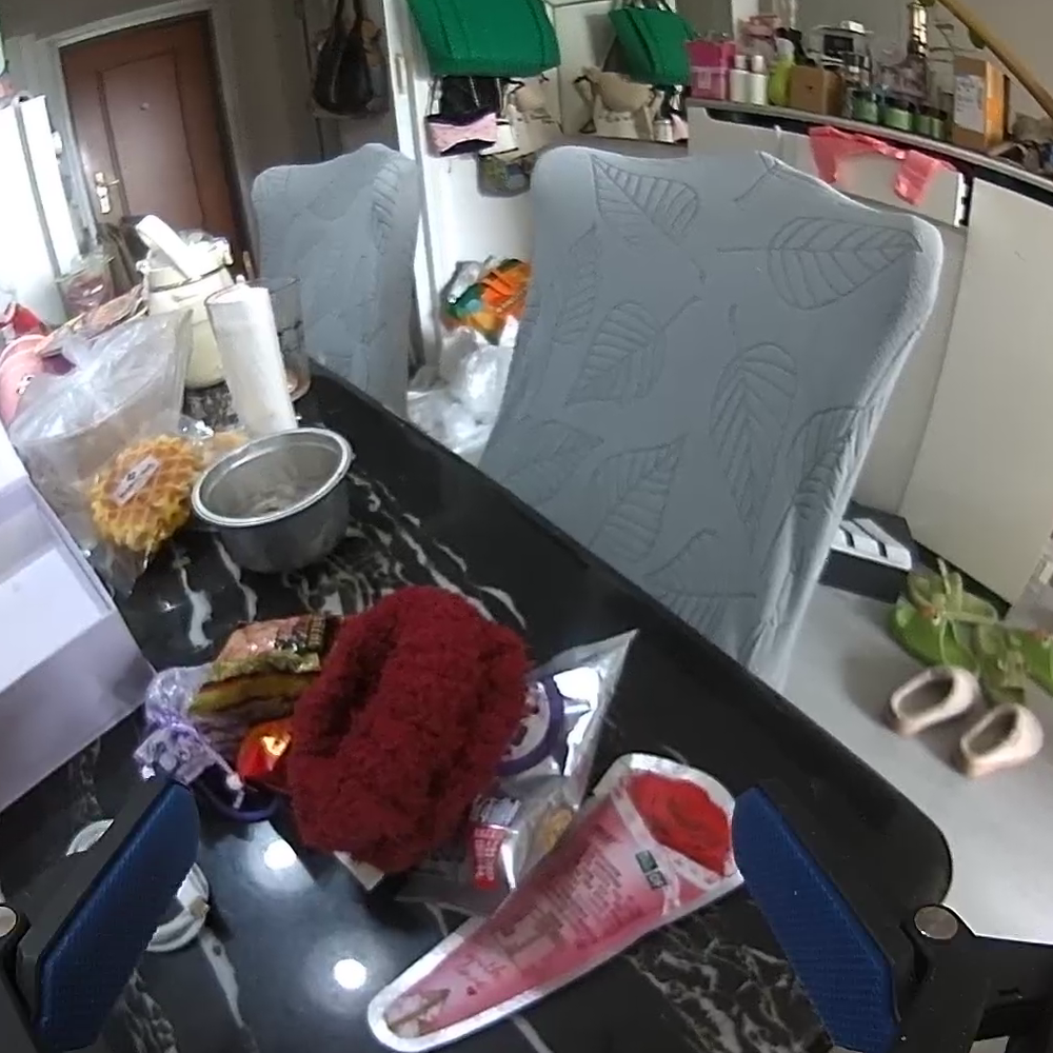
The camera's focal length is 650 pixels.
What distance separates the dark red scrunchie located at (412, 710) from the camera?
~20 centimetres

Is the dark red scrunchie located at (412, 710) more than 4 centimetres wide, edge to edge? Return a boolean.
True

